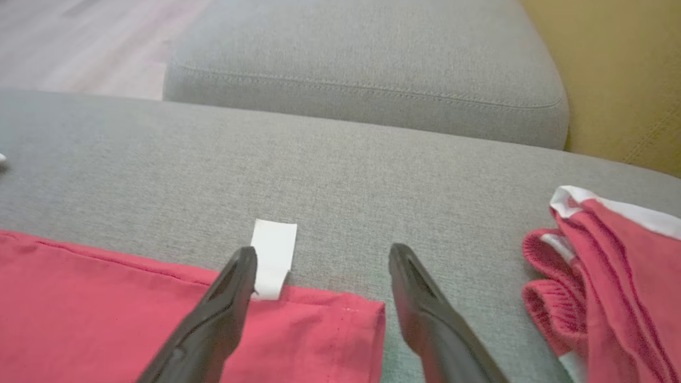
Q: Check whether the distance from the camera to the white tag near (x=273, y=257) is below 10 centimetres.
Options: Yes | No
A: No
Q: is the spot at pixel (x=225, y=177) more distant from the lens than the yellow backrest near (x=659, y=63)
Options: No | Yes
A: No
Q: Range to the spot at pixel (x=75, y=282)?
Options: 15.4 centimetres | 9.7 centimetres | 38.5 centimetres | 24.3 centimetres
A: 15.4 centimetres
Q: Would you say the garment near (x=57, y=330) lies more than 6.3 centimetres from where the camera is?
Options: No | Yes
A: Yes
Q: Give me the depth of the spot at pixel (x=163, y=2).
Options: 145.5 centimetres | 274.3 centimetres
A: 145.5 centimetres
